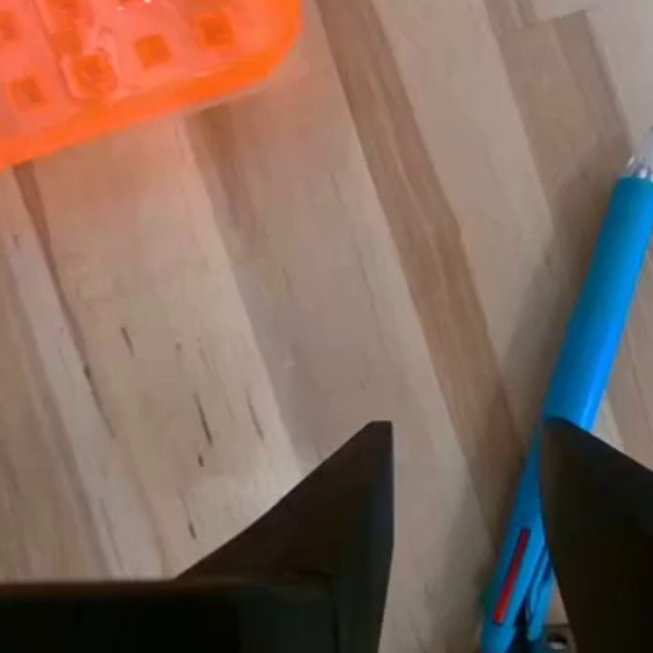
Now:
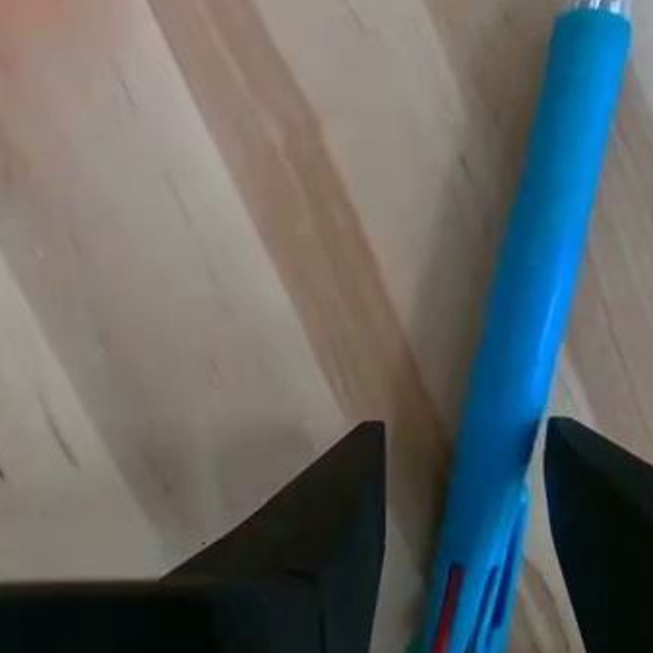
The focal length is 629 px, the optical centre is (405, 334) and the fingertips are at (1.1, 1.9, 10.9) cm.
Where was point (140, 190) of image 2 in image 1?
[337, 258]
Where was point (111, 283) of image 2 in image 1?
[307, 316]
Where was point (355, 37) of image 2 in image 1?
[488, 177]
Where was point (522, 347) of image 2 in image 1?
[577, 390]
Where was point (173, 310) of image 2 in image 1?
[346, 338]
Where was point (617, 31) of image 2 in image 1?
out of view
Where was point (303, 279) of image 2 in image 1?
[436, 327]
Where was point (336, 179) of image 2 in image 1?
[465, 264]
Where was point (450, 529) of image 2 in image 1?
[517, 513]
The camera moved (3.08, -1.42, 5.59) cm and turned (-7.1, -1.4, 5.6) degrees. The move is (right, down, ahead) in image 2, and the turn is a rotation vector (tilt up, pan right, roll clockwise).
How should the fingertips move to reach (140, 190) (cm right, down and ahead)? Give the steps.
Match in image 1: (337, 258)
Lens distortion: small
Without the rotation = (337, 258) rotated by (7.1, 1.4, -5.6) degrees = (340, 184)
Parallax in x = 340 - 140 = 200 px
Pixels from centre = 340 - 405 = -65 px
Depth = (focal length * move right - pixels from centre * move ahead) / parallax = (629 * 3.08 - (-65) * 5.59) / 200 = (1937.32 - (-363.35)) / 200 = 2300.67 / 200 = 11.5 cm
Right of the camera = (x - centre x) * depth / focal length = (140 - 405) * 11.5 / 629 = -4.8 cm
Down from the camera = (y - centre y) * depth / focal length = (190 - 334) * 11.5 / 629 = -2.6 cm
From the fingertips = (right, down, depth) - fingertips = (-4.8, -2.6, 11.5) - (1.1, 1.9, 10.9) = (-5.9, -4.5, 0.6) cm
Between the fingers? no
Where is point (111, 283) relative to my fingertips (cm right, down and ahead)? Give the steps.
Match in image 1: (307, 316)
Lens distortion: small
Without the rotation = (307, 316) rotated by (7.1, 1.4, -5.6) degrees = (317, 247)
Parallax in x = 317 - 111 = 206 px
Pixels from centre = 317 - 405 = -88 px
Depth = (focal length * move right - pixels from centre * move ahead) / parallax = (629 * 3.08 - (-88) * 5.59) / 206 = (1937.32 - (-491.92)) / 206 = 2429.24 / 206 = 11.8 cm
Right of the camera = (x - centre x) * depth / focal length = (111 - 405) * 11.8 / 629 = -5.5 cm
Down from the camera = (y - centre y) * depth / focal length = (283 - 334) * 11.8 / 629 = -1.0 cm
From the fingertips = (right, down, depth) - fingertips = (-5.5, -1.0, 11.8) - (1.1, 1.9, 10.9) = (-6.6, -2.9, 0.9) cm
Between the fingers? no
